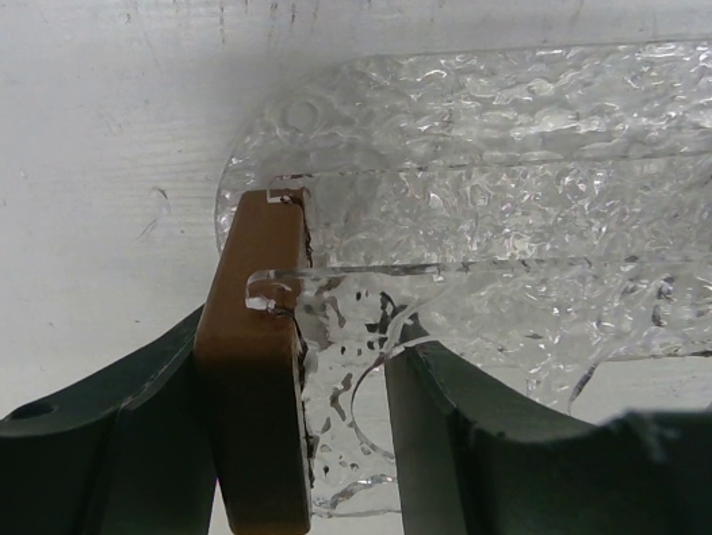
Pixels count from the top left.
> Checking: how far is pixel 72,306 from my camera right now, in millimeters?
Approximately 194 mm.
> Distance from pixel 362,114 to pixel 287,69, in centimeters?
approx 2.6 cm
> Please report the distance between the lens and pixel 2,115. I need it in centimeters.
15.5 cm from the camera.
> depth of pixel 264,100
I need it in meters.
Depth: 0.160 m.
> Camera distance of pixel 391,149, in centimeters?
Roughly 17.2 cm from the viewpoint.
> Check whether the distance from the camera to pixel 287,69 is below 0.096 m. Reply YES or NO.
NO
